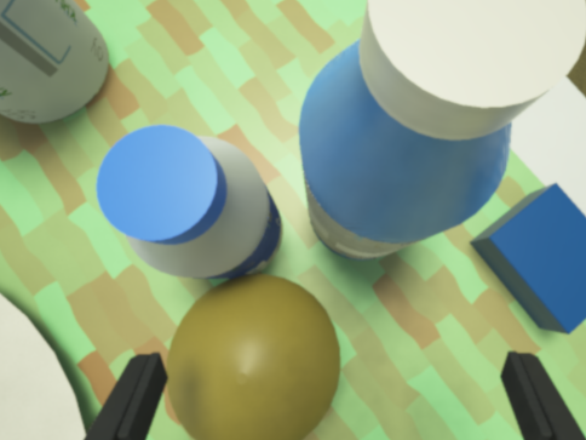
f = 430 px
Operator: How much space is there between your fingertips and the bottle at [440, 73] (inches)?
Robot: Around 3.2 inches
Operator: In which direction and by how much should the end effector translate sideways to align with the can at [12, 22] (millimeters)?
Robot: Left 121 millimeters
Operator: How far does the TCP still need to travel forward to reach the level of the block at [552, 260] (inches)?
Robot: Around 2.9 inches
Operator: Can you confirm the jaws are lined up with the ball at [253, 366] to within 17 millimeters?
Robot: No
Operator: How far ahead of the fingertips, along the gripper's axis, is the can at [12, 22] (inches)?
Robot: Around 4.0 inches
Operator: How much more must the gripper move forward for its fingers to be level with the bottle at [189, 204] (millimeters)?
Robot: Around 20 millimeters
